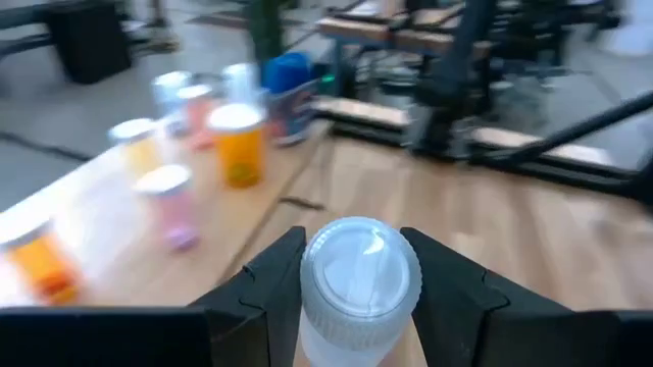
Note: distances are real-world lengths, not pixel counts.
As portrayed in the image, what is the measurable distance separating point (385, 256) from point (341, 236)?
13mm

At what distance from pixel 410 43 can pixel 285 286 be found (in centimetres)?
164.5

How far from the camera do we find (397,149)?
676 millimetres

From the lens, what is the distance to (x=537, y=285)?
1.395 ft

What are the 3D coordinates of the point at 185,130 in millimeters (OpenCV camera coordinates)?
(-169, -65, 388)

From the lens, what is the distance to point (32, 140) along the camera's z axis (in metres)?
2.128

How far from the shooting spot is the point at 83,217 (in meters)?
0.271

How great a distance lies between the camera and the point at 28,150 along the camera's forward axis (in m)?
2.038

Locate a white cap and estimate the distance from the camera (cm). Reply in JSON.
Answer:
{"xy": [359, 270], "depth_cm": 8.7}

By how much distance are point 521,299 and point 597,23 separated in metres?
1.694

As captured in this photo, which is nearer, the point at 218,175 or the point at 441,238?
the point at 218,175

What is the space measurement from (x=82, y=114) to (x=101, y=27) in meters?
0.910

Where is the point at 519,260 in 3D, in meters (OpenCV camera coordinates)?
(0.266, 0.103, 0.457)

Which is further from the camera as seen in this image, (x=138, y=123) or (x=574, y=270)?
(x=574, y=270)

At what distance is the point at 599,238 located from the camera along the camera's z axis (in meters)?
0.502

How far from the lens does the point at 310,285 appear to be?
0.284 ft

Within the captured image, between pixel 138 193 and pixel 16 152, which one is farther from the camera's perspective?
pixel 16 152

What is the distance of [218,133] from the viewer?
283 mm
